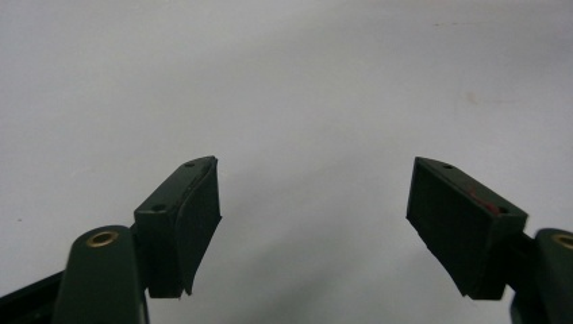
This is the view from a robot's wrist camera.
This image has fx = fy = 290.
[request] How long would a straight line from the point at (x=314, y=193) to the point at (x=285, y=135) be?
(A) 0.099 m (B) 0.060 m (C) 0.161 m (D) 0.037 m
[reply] D
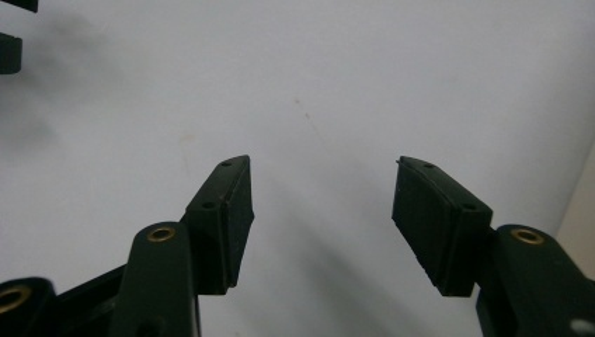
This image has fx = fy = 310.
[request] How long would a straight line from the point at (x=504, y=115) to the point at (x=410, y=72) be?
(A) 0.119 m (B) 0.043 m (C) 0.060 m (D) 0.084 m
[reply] C
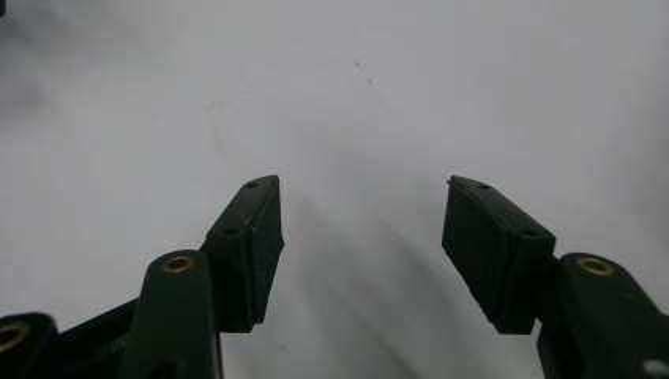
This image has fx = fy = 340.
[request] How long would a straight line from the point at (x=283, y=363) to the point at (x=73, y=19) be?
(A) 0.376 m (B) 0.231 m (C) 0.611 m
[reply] B
